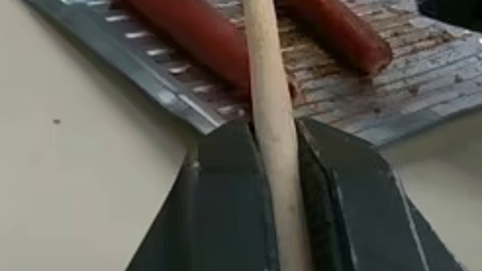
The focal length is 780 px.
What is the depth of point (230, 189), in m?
0.076
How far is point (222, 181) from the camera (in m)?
0.077
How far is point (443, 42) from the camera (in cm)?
35.7
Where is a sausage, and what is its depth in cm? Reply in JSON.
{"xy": [167, 6], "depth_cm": 27.8}
